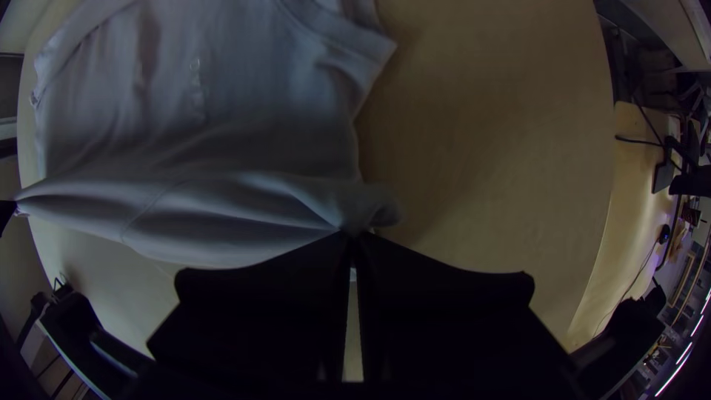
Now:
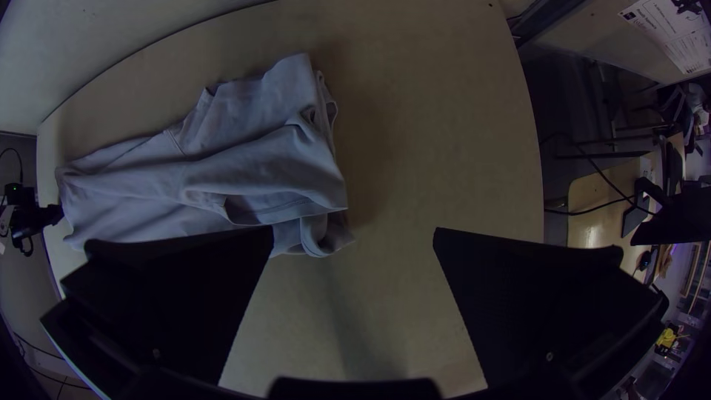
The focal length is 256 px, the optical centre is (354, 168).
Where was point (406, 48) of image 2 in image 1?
out of view
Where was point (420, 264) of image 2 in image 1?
[489, 98]
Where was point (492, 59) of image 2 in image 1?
out of view
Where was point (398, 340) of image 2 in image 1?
[447, 242]
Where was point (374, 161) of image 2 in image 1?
out of view
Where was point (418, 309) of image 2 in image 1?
[483, 181]
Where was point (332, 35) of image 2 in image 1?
out of view
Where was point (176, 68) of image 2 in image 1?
out of view
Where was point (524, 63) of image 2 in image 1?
out of view
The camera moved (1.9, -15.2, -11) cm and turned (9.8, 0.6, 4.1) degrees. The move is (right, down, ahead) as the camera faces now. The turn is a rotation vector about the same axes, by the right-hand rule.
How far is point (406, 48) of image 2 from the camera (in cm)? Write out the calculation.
Same point in image 1: out of view, so can't triangulate
Depth by eye ≈ 29.6 cm
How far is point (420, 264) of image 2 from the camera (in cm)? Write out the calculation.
Same point in image 1: (489, 98)
Lens distortion: too large to triangulate
Depth by eye ≈ 29.4 cm
